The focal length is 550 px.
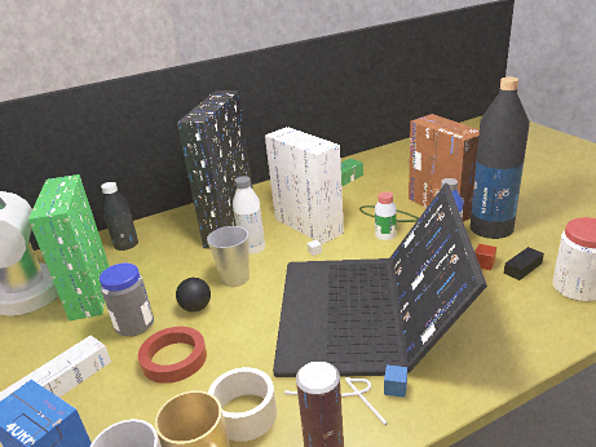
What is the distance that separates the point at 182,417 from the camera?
0.719 meters

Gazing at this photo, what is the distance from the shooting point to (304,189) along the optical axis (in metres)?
1.128

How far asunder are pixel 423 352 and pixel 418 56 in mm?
979

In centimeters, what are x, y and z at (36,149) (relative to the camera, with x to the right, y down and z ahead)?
(-54.0, -15.3, 115.4)

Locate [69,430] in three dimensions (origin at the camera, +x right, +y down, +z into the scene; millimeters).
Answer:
(-258, 234, 614)

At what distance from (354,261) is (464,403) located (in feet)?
1.237

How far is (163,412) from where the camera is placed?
68.8 centimetres

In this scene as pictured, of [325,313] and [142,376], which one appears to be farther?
[325,313]

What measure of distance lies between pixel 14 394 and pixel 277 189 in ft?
2.273

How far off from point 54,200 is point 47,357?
26.5 cm

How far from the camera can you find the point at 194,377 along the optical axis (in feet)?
2.793

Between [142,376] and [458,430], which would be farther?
[142,376]

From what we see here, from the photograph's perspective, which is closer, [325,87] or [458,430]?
[458,430]

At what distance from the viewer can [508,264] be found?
1.000 metres

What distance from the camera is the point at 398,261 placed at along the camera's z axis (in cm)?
101.8

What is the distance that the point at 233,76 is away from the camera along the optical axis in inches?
50.84

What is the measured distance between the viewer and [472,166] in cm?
112.7

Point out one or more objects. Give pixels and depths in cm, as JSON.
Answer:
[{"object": "box", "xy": [441, 159], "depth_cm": 115.5}, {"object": "bottle", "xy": [248, 213], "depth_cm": 110.0}, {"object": "block", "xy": [524, 264], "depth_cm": 99.6}]
